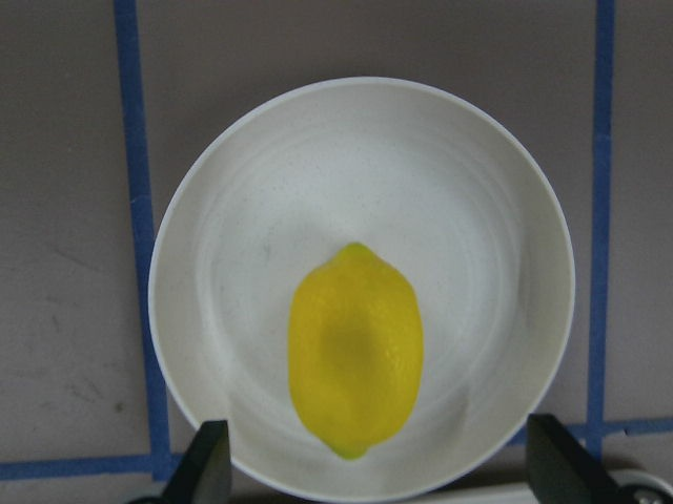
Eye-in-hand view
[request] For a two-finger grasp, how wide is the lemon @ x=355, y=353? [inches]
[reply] 2.2
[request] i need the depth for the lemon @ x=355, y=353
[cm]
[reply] 18.9
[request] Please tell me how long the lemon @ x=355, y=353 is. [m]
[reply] 0.096
